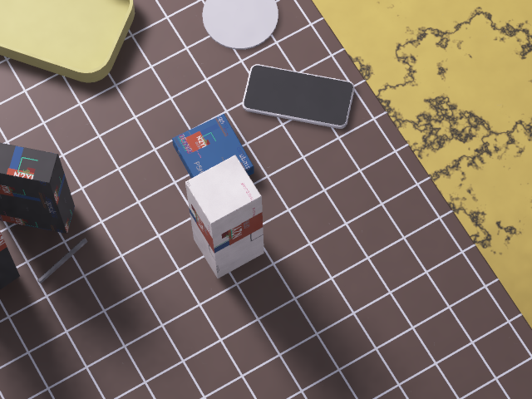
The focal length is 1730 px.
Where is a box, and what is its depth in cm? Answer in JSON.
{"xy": [210, 146], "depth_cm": 229.0}
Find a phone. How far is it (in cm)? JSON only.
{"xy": [298, 96], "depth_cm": 233.5}
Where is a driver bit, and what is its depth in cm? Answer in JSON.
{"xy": [62, 260], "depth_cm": 225.5}
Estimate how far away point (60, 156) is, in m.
2.316
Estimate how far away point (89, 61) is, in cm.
236.4
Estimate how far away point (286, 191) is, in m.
2.293
